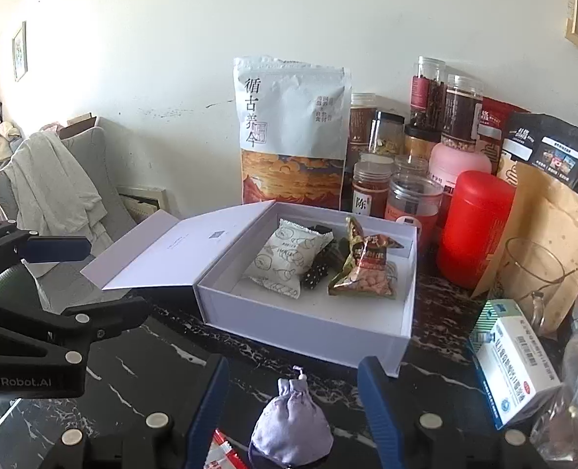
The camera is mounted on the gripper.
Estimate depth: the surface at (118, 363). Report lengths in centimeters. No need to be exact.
28 cm.
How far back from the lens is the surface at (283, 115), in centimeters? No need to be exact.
44 cm.
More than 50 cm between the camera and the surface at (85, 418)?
No.
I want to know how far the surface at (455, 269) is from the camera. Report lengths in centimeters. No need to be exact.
39 cm.
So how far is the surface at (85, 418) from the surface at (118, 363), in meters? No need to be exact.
0.08 m.
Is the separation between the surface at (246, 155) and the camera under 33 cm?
No.
